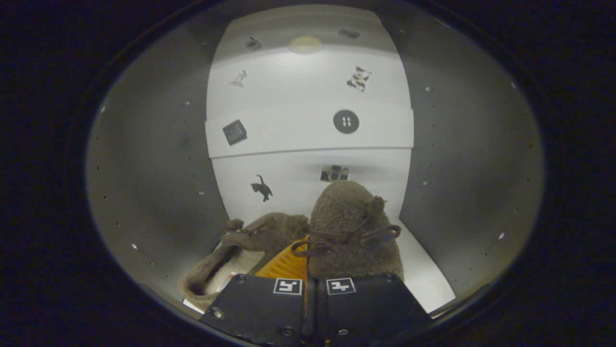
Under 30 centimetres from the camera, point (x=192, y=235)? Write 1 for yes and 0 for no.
1
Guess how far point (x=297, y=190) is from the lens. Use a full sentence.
The range from the camera to point (x=297, y=190) is 25 centimetres.
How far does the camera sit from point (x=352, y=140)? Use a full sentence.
From where the picture was taken, point (x=352, y=140) is about 22 centimetres away.
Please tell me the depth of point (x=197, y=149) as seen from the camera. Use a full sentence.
The distance from the camera to point (x=197, y=149) is 19 centimetres.
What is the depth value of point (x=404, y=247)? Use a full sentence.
The camera's distance to point (x=404, y=247) comes out to 18 centimetres.
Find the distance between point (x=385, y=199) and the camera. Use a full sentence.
In camera coordinates, point (x=385, y=199) has a depth of 25 centimetres.
